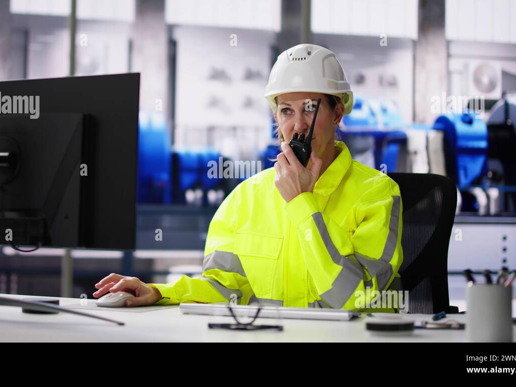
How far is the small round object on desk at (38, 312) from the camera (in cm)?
170.4
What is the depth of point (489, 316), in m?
1.175
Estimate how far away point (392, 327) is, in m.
1.274
